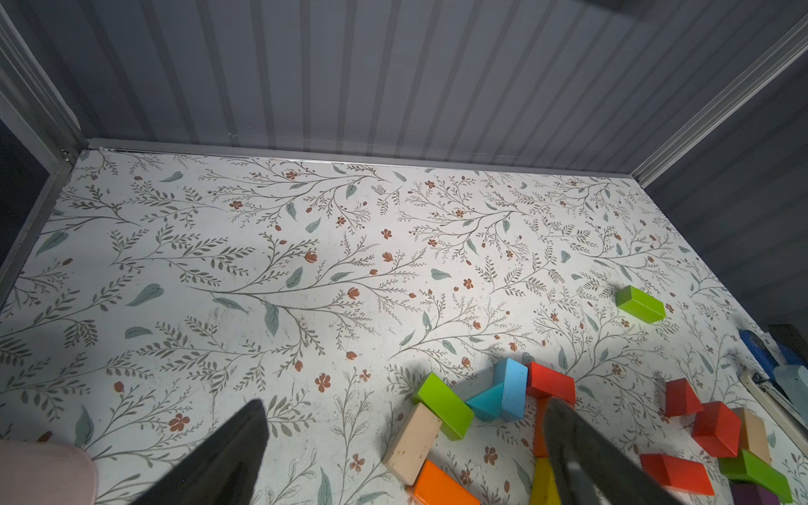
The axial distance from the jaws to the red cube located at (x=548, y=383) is 173 mm.
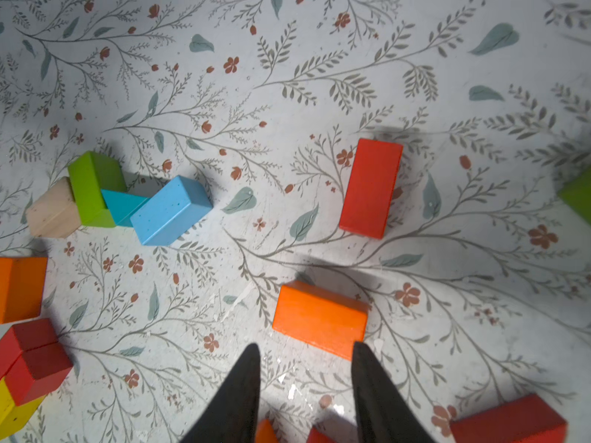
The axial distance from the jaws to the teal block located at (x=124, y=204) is 133 mm.
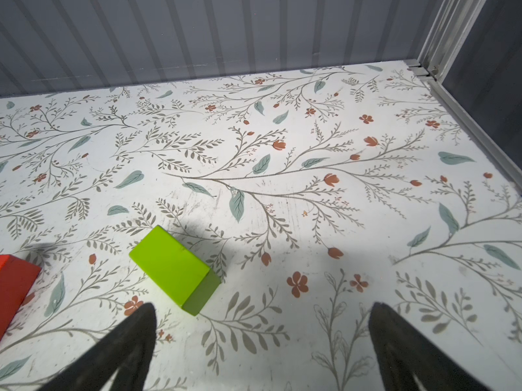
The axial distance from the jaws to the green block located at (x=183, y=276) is 50 mm.
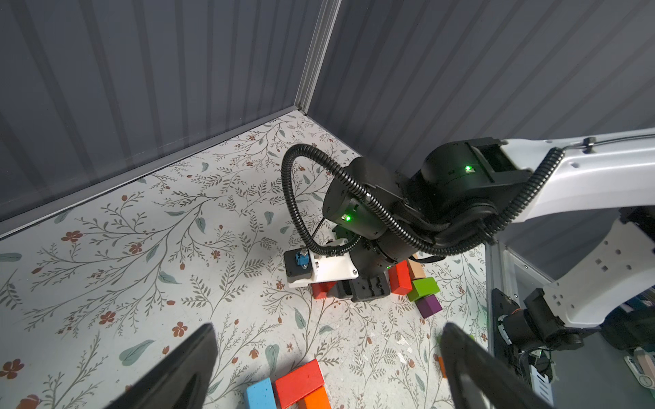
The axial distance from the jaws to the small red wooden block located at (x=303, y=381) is 99 mm.
